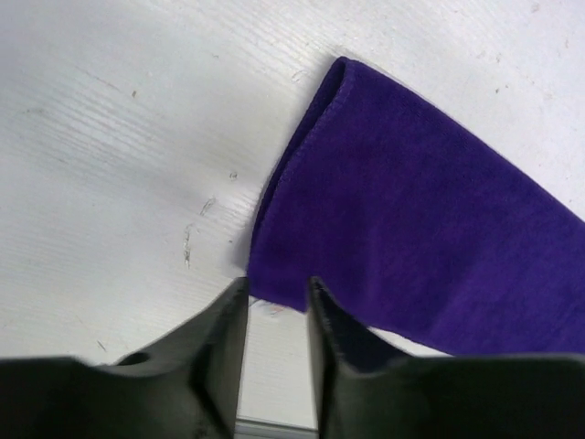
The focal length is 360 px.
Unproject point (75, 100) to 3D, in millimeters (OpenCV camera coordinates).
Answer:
(-103, -56, 162)

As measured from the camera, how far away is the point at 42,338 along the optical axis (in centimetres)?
20.7

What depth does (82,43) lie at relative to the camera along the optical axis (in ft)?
0.505

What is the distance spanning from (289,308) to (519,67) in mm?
205

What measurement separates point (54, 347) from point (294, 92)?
0.673ft

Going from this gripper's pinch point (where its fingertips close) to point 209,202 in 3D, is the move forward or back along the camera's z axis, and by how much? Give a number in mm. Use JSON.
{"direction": "forward", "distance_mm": 50}

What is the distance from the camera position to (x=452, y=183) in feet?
0.730

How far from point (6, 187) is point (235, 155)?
0.362ft

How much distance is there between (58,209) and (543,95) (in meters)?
0.290

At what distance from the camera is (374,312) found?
0.837 ft

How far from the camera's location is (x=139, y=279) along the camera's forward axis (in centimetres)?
20.7

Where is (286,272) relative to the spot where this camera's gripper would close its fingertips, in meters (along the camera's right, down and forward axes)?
(0.001, 0.006, 0.071)

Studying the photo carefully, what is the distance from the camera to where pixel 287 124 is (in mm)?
191

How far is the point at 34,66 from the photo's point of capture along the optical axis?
0.502 ft

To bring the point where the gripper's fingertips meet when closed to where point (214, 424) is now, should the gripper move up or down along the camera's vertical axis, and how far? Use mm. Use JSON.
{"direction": "down", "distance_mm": 19}

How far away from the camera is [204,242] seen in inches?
8.16

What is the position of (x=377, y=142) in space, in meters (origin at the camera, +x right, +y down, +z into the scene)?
(0.044, -0.045, 0.199)

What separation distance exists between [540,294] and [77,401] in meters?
0.341

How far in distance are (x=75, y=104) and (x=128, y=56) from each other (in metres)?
0.033

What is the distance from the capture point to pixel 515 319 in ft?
0.975

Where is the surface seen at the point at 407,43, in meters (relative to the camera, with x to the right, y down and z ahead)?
(0.058, -0.095, 0.188)

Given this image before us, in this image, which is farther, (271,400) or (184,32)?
(271,400)

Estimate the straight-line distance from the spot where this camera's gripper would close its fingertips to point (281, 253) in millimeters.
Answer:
65

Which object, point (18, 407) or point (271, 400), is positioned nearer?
point (18, 407)

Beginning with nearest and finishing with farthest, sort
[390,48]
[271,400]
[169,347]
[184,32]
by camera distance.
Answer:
[169,347] < [184,32] < [390,48] < [271,400]

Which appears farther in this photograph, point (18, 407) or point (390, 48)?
point (390, 48)

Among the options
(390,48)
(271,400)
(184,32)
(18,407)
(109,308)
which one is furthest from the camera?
(271,400)
